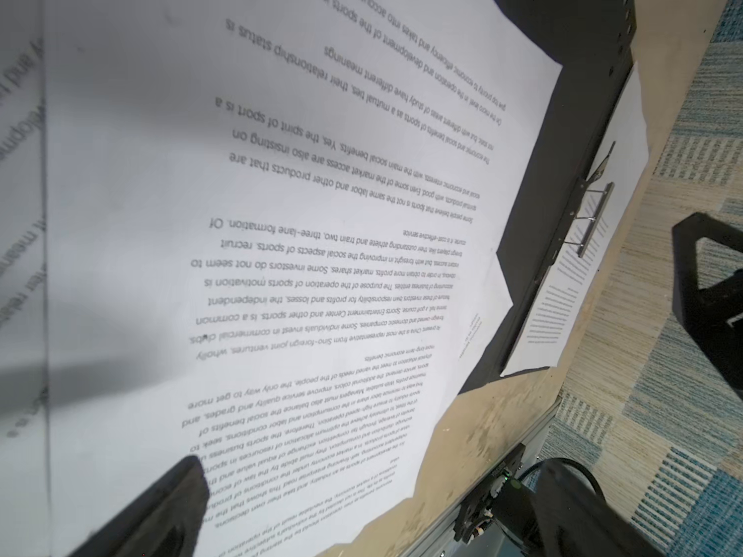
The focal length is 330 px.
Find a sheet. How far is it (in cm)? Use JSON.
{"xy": [290, 152], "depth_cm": 11.3}
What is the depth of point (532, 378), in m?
0.470
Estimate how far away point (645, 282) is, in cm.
62.4
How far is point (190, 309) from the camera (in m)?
0.108
